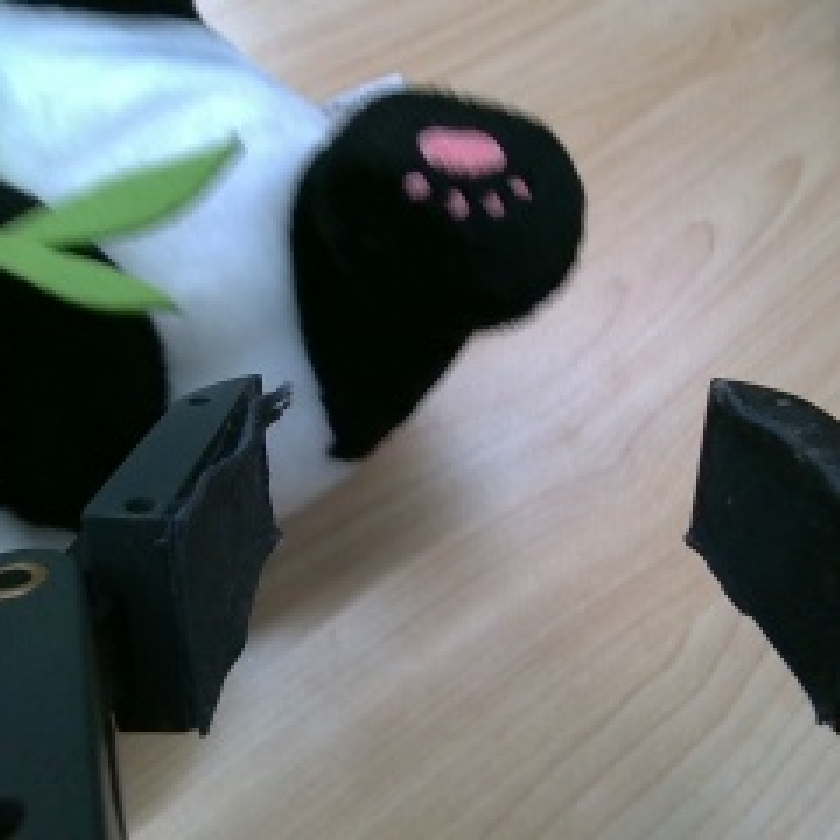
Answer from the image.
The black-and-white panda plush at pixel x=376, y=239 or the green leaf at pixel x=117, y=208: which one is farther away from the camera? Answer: the black-and-white panda plush
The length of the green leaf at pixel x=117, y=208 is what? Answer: around 3.1 centimeters
